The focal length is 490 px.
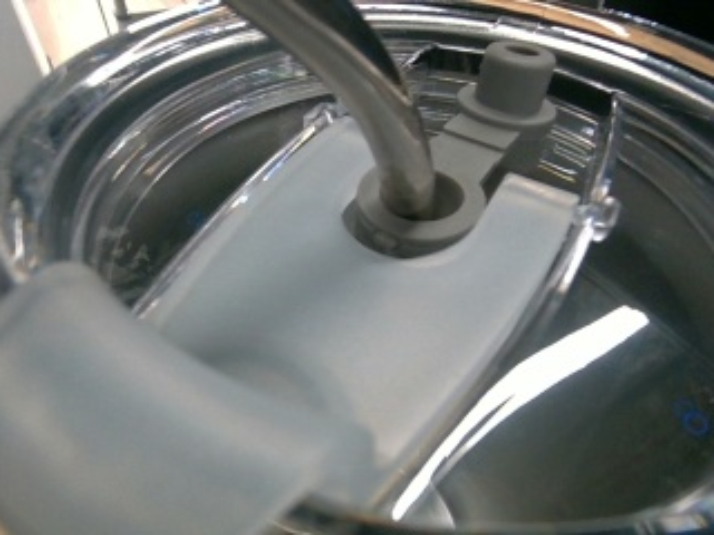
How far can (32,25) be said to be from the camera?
1.385 m

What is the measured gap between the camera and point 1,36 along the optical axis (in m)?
1.308

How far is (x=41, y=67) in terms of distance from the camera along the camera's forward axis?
140.3cm

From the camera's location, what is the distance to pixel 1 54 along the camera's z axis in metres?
1.331

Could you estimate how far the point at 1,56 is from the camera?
1.333 meters
